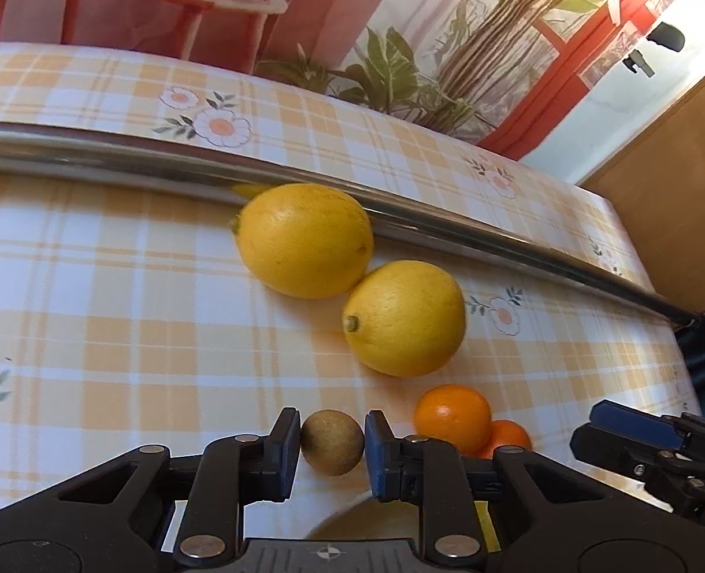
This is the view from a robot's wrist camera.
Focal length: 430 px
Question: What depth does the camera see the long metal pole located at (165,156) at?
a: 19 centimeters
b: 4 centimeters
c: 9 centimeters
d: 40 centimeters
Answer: a

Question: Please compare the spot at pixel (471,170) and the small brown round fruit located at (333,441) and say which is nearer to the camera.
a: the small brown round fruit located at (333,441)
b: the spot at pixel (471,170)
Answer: a

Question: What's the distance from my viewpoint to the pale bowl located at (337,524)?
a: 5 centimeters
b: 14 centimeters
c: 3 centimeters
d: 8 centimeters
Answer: b

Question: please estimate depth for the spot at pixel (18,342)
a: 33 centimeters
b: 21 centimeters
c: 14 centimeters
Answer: c

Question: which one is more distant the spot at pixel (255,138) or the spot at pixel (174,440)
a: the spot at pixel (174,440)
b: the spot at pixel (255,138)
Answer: b

